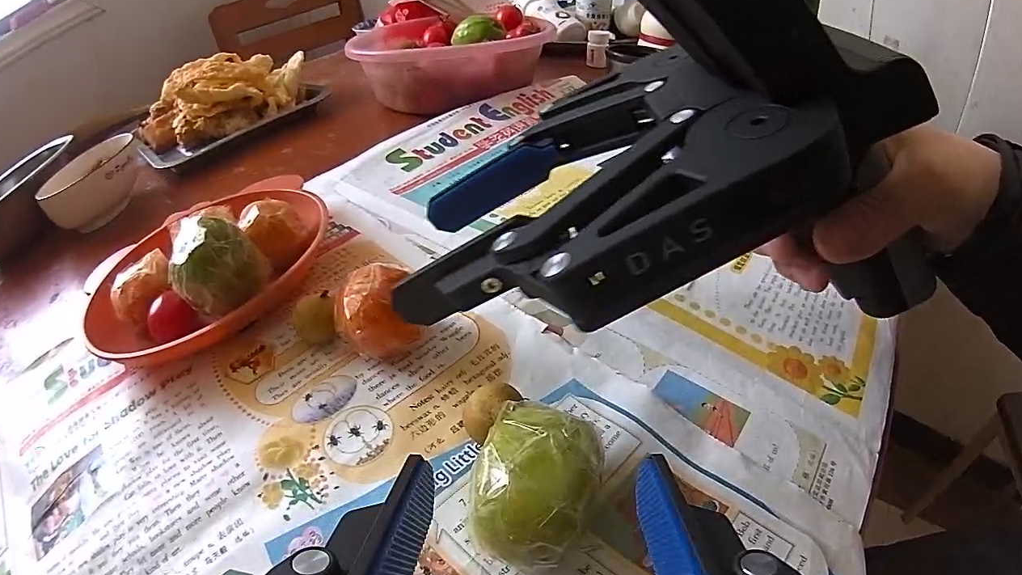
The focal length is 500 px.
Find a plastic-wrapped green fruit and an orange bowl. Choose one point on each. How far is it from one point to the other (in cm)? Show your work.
Plastic-wrapped green fruit: at (534, 480), depth: about 12.8 cm
Orange bowl: at (112, 338), depth: about 19.2 cm
Gap in the image plane: about 22.5 cm
Depth gap = 19.2 - 12.8 = 6.4 cm
Distance = sqrt(gap in the image plane^2 + depth gap^2) = sqrt(22.5^2 + 6.4^2) = 23.4 cm
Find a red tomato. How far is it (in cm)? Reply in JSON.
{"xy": [171, 316], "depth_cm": 19.5}
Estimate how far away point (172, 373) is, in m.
0.20
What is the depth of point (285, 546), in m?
0.15
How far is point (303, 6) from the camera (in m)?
0.94
